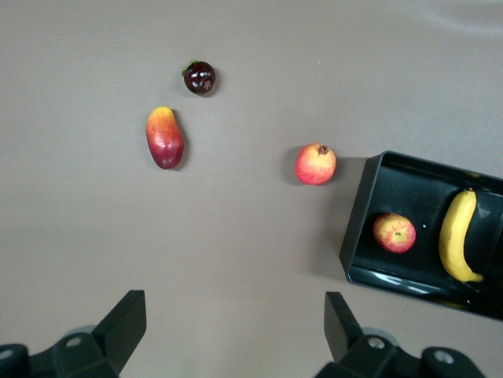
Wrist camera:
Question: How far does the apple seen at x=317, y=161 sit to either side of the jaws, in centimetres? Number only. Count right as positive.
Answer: +12.3

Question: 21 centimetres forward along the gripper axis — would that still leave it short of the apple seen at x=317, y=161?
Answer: Yep

